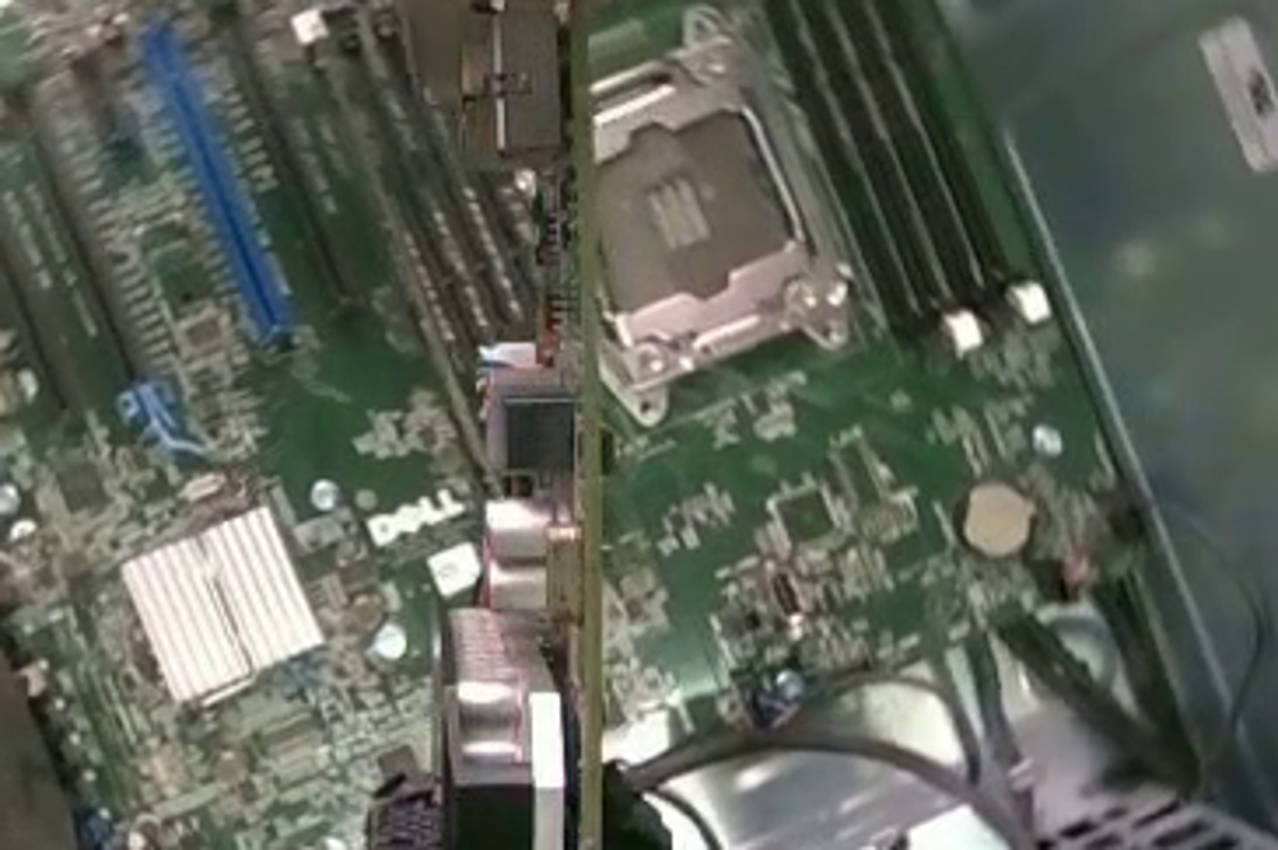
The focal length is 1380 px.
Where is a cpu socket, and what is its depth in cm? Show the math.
Pixel: (723, 267)
Edge pixels: (624, 79), (739, 350)
Apparent size = √((739 − 624)² + (350 − 79)²) = 294 px
True size ≈ 8.2 cm
Distance = focal length × true size / apparent size = 1380 × 8.2 / 294 = 38.5 cm
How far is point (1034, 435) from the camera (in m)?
0.390
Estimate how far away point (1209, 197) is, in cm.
30.3
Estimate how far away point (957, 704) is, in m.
0.399
